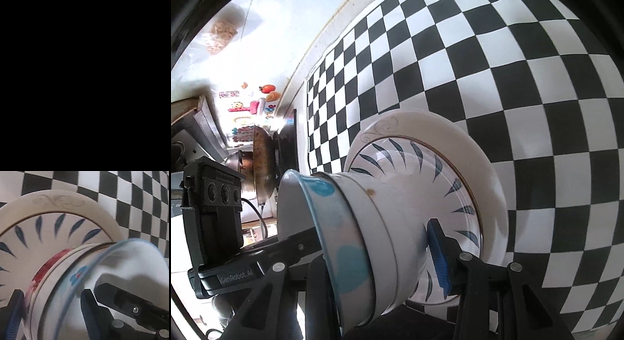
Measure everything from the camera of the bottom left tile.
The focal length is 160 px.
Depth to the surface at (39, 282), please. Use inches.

4.1

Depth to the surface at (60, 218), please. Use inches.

6.2

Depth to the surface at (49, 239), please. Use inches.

6.5

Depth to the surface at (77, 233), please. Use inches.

6.9

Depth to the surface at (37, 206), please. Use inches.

5.4

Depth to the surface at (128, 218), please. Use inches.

10.6

